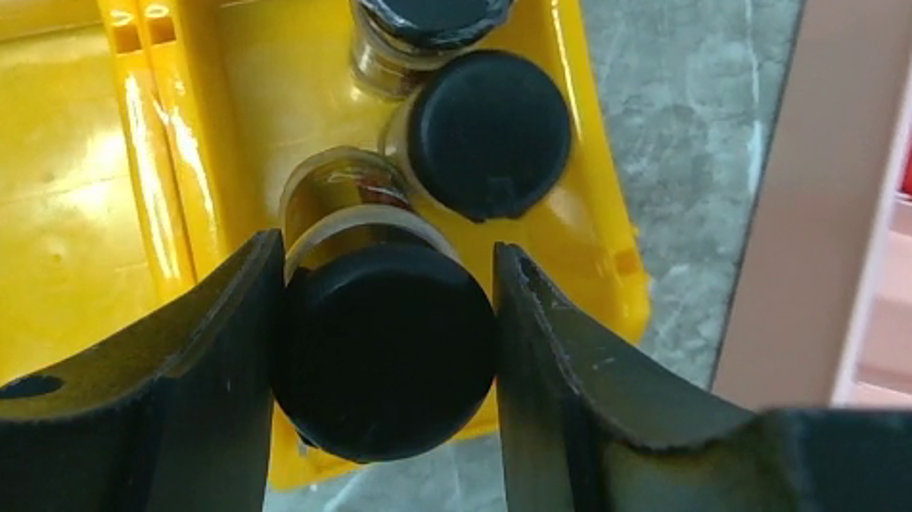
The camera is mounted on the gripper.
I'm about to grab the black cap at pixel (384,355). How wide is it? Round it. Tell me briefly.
Best guess: 0.04 m.
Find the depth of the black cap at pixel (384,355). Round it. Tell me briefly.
0.13 m, roughly.
